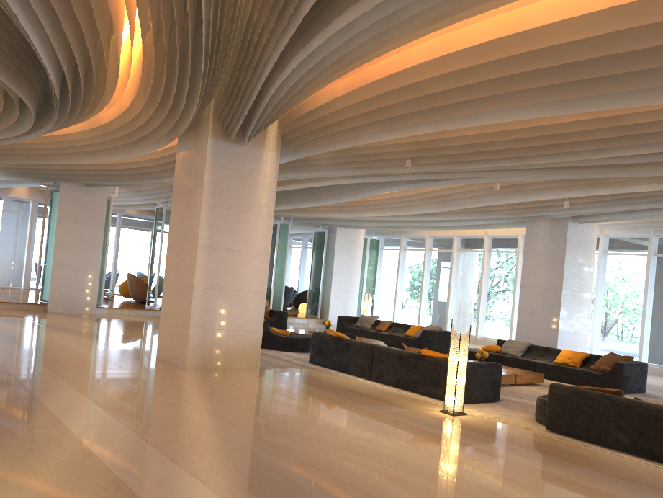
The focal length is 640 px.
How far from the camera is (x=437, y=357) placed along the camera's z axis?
29.7 feet

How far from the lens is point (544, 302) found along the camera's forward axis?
15.3 m

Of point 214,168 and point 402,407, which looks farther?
point 214,168

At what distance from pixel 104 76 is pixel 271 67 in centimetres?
422

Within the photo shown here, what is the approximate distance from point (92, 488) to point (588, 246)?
13887 millimetres

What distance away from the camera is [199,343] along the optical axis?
385 inches

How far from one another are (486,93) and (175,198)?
5.78m

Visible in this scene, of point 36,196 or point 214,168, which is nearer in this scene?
point 214,168

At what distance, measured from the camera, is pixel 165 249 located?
801 inches

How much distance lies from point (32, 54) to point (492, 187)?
8.47 meters

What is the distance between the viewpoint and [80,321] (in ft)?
52.2

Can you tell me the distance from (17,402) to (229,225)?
14.0 feet

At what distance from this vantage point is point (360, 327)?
18001 mm

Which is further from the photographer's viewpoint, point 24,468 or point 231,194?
point 231,194

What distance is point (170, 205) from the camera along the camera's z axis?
20.0 meters

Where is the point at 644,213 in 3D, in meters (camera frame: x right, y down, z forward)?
(6.45, -0.73, 12.90)

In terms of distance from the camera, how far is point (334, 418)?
7.13m

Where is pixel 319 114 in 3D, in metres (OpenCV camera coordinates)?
(-0.16, -1.89, 9.13)

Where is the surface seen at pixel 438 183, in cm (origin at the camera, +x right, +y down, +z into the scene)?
(200, -123, 1196)

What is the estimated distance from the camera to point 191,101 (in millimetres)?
8850

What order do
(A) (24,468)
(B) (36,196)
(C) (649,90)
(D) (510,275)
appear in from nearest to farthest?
1. (A) (24,468)
2. (C) (649,90)
3. (D) (510,275)
4. (B) (36,196)

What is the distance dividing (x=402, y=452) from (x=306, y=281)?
76.7 ft

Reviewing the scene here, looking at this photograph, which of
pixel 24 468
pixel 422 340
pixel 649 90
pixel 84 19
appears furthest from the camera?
pixel 422 340
